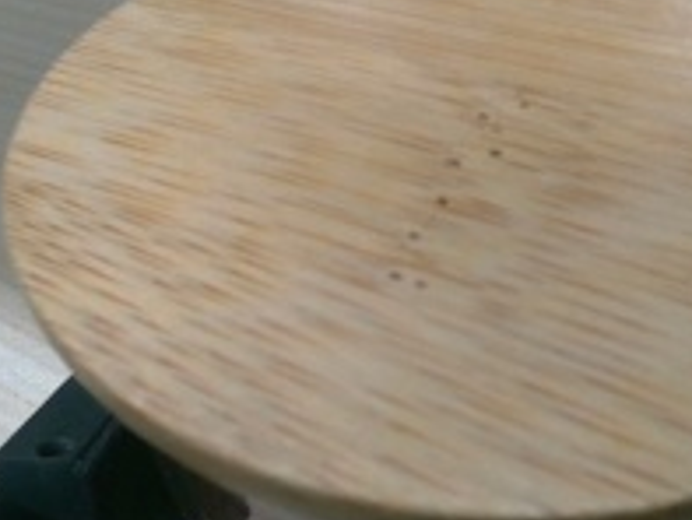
1. Camera-to-surface at (166, 254) range?
2.3 inches
2. What's the depth to the surface at (1, 268)?
9.8 inches
3. Which is at a greater distance from the camera, the surface at (637, 447) or the surface at (149, 163)?
the surface at (149, 163)
4. What depth does the camera see the surface at (117, 33) at?
3.2 inches
5. Is the surface at (93, 135) in excess of 5 inches from the lens? Yes or no?
no
6. Need depth of the surface at (374, 57) from the camera.
3.0 inches
